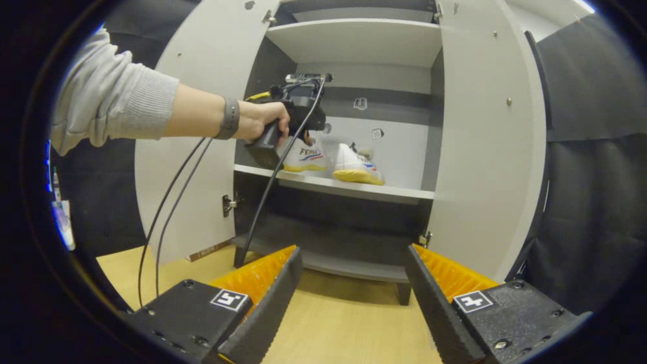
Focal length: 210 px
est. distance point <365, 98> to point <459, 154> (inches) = 18.6
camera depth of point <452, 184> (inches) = 10.2
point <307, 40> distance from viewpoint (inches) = 19.5
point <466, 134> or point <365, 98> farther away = point <365, 98>
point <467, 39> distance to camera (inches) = 6.7
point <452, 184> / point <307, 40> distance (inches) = 23.8
